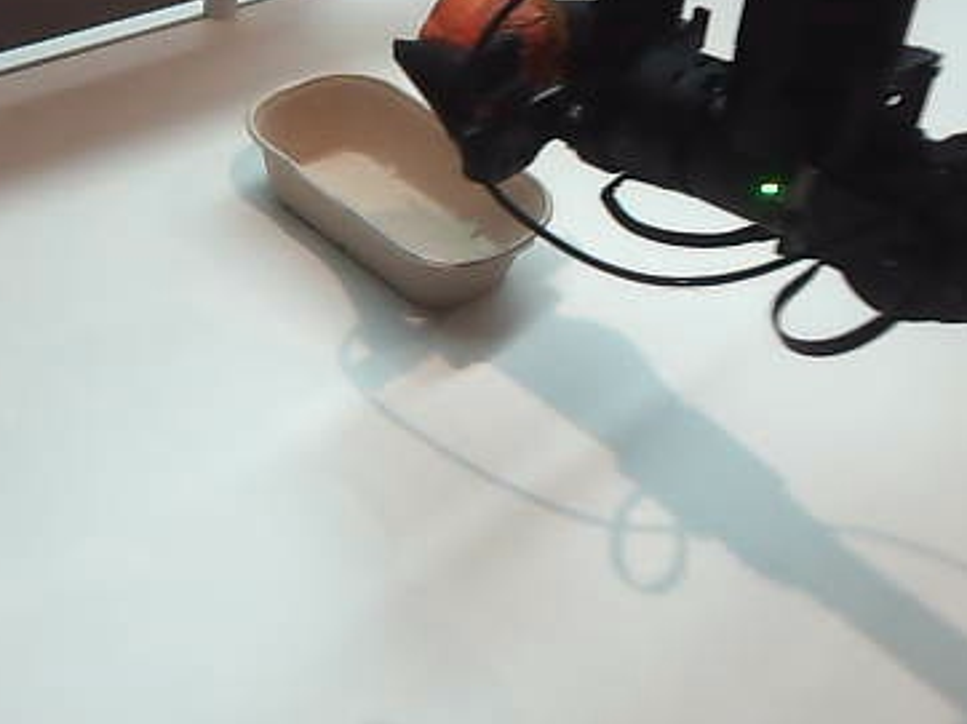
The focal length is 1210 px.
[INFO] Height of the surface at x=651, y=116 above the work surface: 19.5 centimeters
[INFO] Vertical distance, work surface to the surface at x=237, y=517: 0.0 centimeters
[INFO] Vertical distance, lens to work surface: 46.0 centimeters
